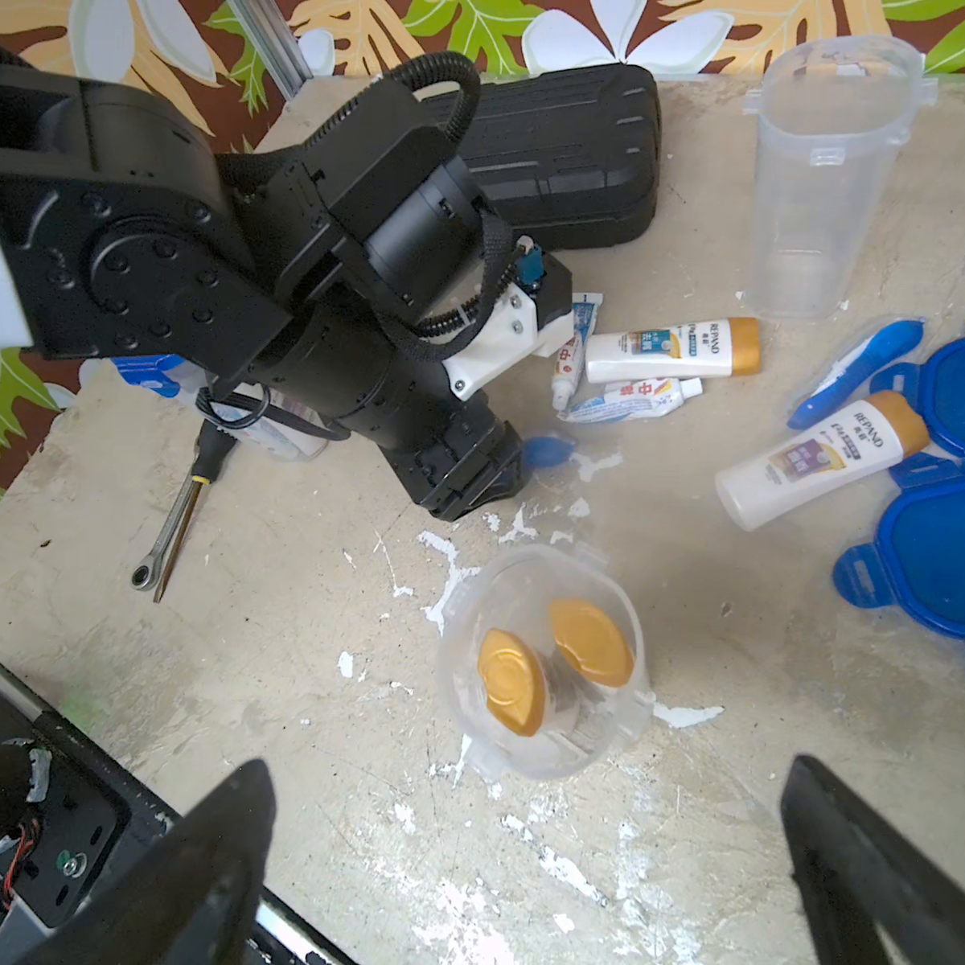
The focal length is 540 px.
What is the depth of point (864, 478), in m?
0.325
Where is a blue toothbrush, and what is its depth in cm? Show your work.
Location: (899, 336)
Edges: (788, 425), (919, 320)
Size in pixels = √((919 - 788)² + (425 - 320)²) = 168 px
Actual size ≈ 10.6 cm
Distance = focal length · actual size / size in pixels = 540 · 10.6 / 168 = 34.1 cm
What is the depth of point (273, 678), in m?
0.390
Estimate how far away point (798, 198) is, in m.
0.301
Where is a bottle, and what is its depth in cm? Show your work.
Location: (872, 433)
Edges: (725, 507), (915, 413)
Size in pixels = √((915 - 725)² + (507 - 413)²) = 212 px
Actual size ≈ 12.3 cm
Distance = focal length · actual size / size in pixels = 540 · 12.3 / 212 = 31.3 cm
